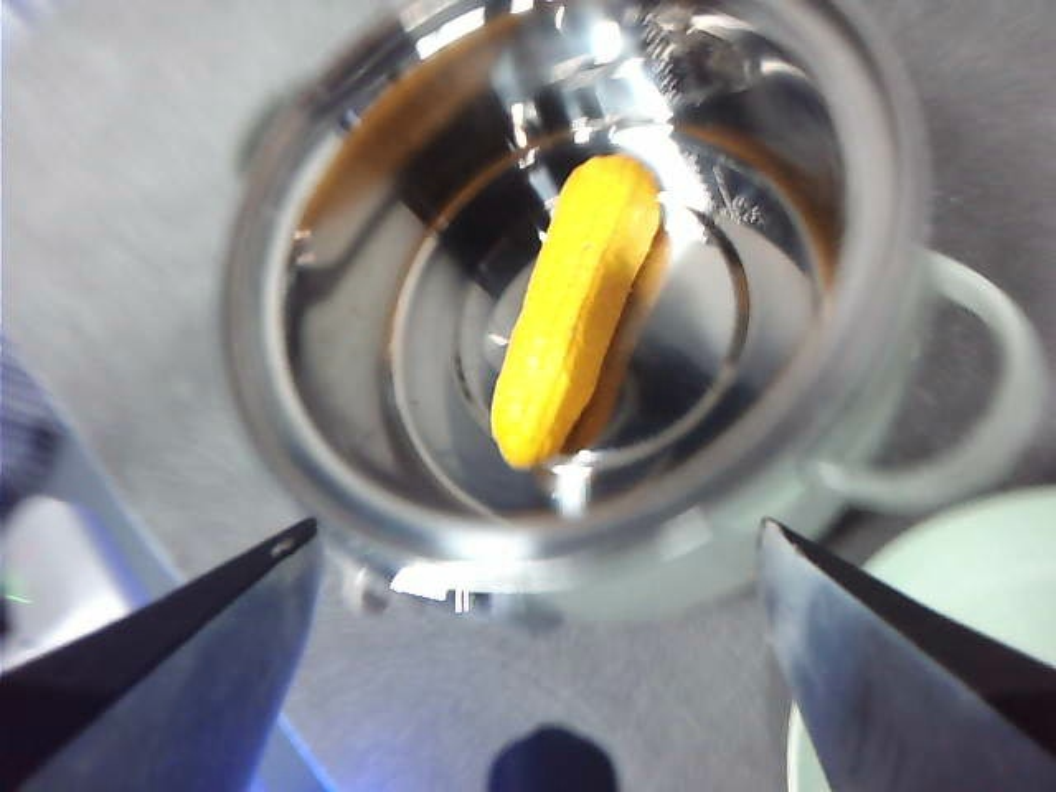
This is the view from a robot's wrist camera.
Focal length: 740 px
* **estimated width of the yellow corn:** 4.1 cm
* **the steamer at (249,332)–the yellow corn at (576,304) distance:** 12.0 cm
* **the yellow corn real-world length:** 13.7 cm
